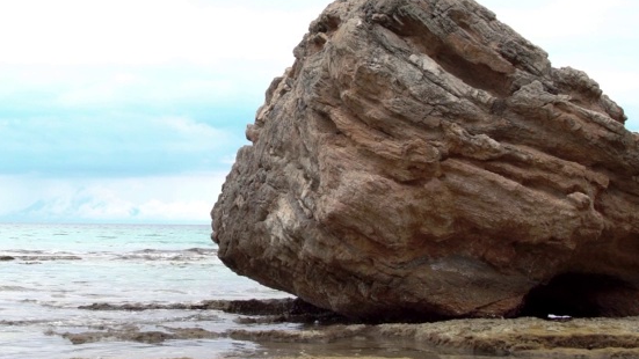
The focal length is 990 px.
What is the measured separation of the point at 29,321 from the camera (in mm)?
20815

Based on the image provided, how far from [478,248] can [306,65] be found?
5.02 m

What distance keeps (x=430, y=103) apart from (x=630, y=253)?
534cm

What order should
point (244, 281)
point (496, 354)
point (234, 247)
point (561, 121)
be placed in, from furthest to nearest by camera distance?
point (244, 281)
point (234, 247)
point (561, 121)
point (496, 354)

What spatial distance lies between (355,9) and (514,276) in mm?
5830

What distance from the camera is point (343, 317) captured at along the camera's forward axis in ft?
70.5

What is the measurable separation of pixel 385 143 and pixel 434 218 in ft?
5.36

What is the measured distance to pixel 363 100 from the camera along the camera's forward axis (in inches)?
712

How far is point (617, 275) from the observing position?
68.2 feet

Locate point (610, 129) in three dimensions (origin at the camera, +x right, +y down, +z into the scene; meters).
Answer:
(5.22, -0.95, 18.84)

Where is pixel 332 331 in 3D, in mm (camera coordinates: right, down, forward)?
(195, 2794, 18720)

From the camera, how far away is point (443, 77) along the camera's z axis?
720 inches

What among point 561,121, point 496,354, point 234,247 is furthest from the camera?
point 234,247

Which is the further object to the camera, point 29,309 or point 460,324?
point 29,309

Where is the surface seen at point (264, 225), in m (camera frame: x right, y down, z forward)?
(-1.17, 0.96, 20.99)

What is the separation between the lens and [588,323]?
689 inches

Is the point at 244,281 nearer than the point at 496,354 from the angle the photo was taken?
No

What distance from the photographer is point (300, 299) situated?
23.0 meters

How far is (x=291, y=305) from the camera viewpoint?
2401 cm

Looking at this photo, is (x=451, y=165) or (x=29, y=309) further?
(x=29, y=309)

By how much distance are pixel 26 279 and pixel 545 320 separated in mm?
24466

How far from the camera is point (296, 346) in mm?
17322

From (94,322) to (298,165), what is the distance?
555cm
